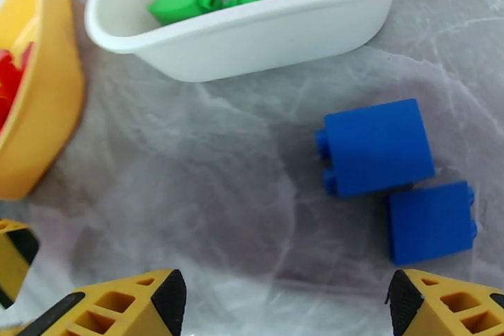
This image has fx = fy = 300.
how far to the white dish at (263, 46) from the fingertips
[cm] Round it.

9

